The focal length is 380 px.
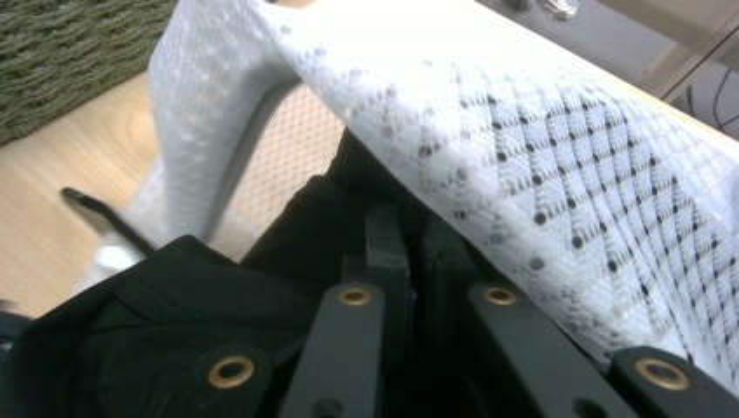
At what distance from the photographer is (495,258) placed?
0.247ft

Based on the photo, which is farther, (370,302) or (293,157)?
(293,157)

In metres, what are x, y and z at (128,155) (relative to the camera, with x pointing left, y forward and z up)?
(0.140, 0.219, 0.031)

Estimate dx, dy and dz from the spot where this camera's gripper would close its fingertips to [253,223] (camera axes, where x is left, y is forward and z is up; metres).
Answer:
(0.072, 0.095, -0.002)

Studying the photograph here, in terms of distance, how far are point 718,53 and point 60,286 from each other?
5.587ft

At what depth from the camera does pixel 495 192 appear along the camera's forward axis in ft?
0.24

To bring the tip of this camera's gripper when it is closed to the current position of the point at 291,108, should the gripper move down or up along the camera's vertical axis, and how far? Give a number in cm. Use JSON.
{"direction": "up", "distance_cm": 7.6}

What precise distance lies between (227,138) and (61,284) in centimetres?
12.9

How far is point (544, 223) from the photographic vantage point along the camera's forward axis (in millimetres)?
72

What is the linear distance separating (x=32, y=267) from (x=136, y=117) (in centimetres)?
10.4

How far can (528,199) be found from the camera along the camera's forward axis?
7.3 cm

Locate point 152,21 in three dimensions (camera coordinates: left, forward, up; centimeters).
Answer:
(13.9, 24.2, 12.1)

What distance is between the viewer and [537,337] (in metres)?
0.06

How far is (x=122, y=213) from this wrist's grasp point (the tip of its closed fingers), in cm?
16.2

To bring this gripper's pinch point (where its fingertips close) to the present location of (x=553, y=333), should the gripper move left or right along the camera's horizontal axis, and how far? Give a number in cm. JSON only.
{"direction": "right", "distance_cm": 2.1}

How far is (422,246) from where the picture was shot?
3.34 inches

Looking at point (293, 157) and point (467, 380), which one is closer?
point (467, 380)

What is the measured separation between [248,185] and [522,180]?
0.18 m

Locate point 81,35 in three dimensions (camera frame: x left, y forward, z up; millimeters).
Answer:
(160, 209, 96)

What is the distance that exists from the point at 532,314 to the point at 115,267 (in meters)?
0.19

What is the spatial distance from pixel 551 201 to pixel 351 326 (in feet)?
0.15

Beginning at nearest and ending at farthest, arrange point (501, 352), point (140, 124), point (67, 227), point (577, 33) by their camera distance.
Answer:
point (501, 352)
point (67, 227)
point (140, 124)
point (577, 33)

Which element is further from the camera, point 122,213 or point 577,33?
point 577,33

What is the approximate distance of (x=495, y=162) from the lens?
73mm

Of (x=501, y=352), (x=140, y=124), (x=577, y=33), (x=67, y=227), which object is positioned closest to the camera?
(x=501, y=352)

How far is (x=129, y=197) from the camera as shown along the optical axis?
8.00 inches

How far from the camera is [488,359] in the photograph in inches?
2.45
